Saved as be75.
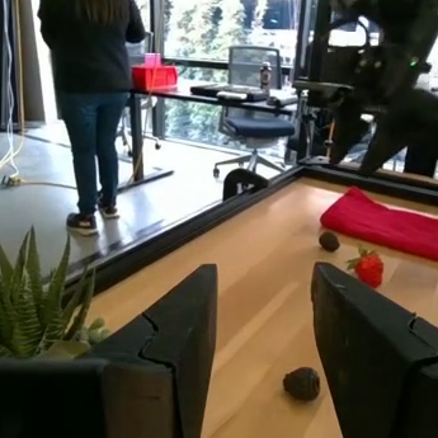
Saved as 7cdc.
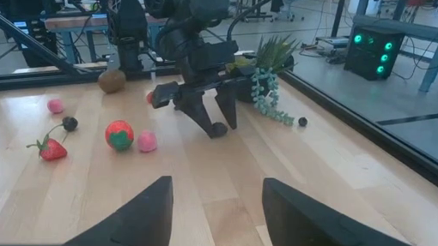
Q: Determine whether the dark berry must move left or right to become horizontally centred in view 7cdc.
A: Right.
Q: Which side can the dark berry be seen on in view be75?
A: Right.
